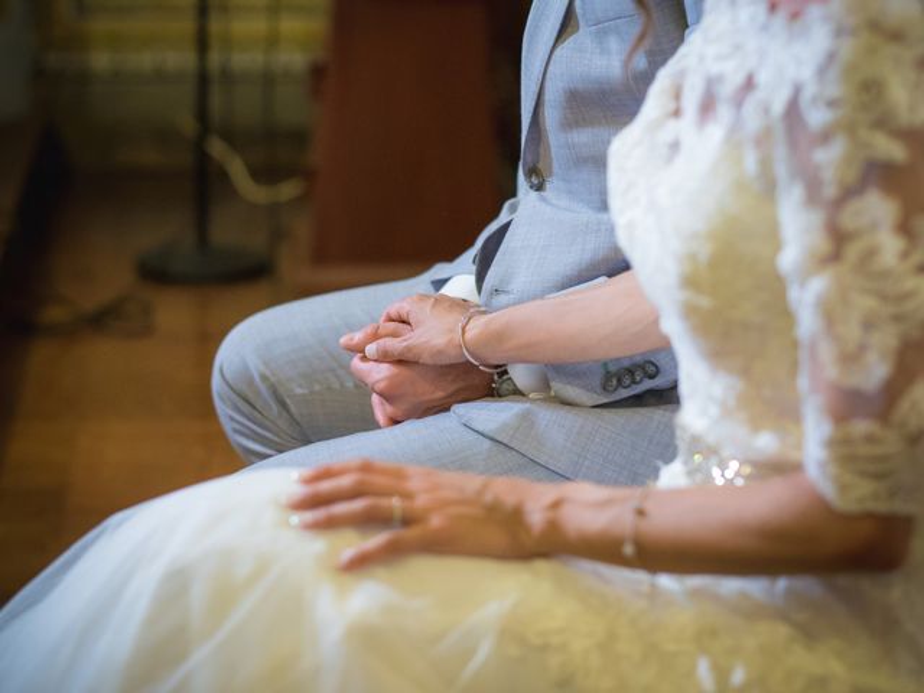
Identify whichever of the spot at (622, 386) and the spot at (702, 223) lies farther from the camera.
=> The spot at (622, 386).
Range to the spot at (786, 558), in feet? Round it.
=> 5 ft.
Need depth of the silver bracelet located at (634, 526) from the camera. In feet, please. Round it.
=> 5 ft.
